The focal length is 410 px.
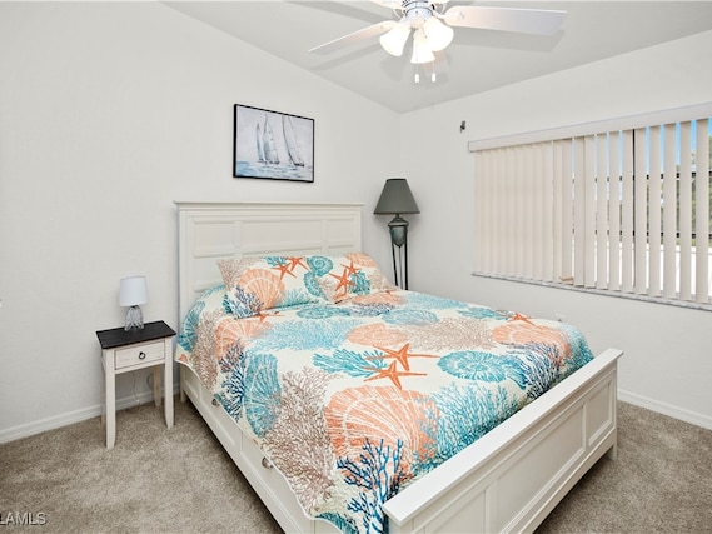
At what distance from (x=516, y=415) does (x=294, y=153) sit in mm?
2694

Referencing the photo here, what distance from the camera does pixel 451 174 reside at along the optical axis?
3.88m

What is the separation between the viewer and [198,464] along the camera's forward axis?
2191mm

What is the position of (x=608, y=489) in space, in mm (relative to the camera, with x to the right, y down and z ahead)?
(1207, 1062, 1965)

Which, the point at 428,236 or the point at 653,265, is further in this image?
the point at 428,236

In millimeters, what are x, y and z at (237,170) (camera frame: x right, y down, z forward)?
(-909, -738, 3188)

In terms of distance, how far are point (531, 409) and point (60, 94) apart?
3.03 metres

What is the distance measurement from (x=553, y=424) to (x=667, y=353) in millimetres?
1606

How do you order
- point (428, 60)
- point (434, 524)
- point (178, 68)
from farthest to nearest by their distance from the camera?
1. point (178, 68)
2. point (428, 60)
3. point (434, 524)

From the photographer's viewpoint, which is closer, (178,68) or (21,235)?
(21,235)

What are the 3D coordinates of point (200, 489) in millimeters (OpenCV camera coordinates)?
(-742, 1067, 1995)

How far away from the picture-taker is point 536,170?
328 centimetres

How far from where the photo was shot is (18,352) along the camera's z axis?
96.1 inches

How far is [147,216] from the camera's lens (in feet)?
9.26

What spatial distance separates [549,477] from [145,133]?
9.88ft

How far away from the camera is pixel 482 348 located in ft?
6.17

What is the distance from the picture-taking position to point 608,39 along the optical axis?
8.55ft

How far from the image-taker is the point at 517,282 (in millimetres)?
3475

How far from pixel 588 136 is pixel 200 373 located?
10.0 feet

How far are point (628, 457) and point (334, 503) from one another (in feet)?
5.99

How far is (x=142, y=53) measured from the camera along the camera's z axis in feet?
8.99

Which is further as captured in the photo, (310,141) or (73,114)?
(310,141)

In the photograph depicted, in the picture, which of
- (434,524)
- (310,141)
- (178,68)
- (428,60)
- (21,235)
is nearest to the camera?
(434,524)
